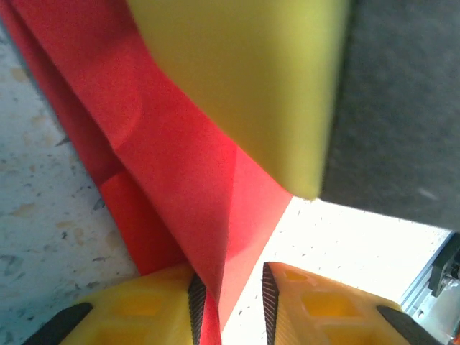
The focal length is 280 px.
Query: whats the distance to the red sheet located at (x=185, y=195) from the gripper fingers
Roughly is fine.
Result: Around 4 centimetres to the red sheet located at (x=185, y=195).
